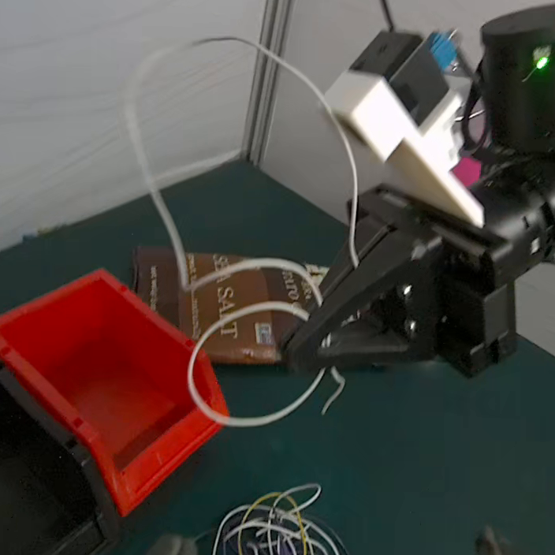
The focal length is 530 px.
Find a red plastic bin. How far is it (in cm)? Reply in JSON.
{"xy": [88, 348], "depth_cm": 52.7}
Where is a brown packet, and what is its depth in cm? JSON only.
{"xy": [251, 337], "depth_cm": 57.4}
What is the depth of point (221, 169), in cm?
86.7
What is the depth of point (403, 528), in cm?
48.1
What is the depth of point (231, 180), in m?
0.854
